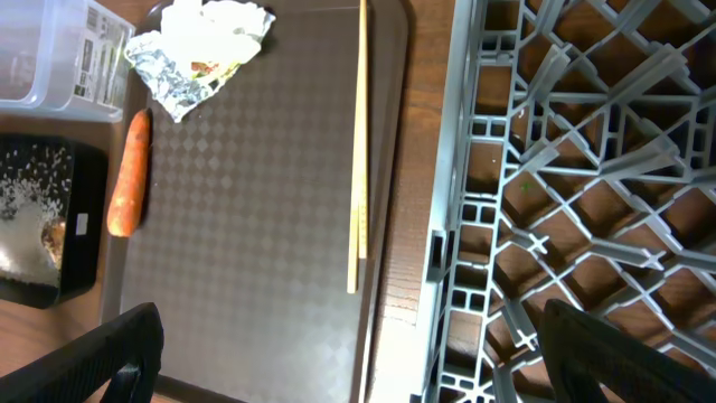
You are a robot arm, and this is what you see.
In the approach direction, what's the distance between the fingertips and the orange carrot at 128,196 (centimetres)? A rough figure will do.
Roughly 26 centimeters.
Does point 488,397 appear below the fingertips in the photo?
Yes.
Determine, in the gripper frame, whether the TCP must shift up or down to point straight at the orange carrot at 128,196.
It's down in the gripper's frame.
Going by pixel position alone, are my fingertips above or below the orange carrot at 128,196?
The fingertips appear below the orange carrot at 128,196 in the image.
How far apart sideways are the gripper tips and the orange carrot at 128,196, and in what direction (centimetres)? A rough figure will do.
It comes to 23 centimeters to the left.
